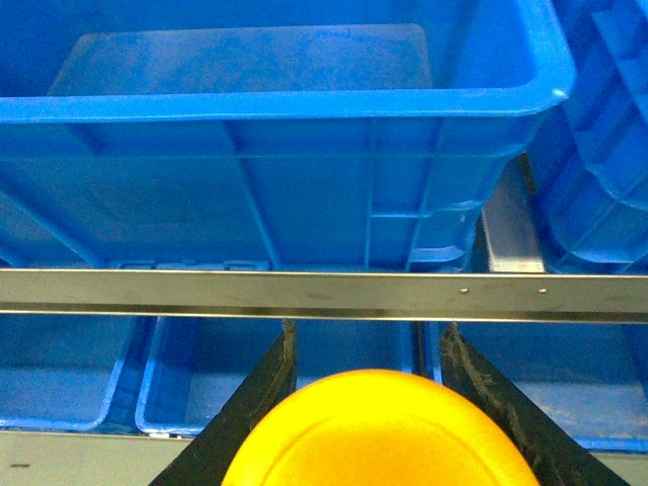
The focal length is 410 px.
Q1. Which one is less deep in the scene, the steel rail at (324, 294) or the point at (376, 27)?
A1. the steel rail at (324, 294)

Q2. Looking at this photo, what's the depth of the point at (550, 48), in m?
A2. 0.166 meters

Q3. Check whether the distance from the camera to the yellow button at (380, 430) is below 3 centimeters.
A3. no

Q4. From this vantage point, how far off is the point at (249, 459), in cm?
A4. 6.3 centimeters

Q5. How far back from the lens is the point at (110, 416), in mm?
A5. 624 millimeters

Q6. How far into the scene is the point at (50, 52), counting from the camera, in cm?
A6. 43.1 centimeters

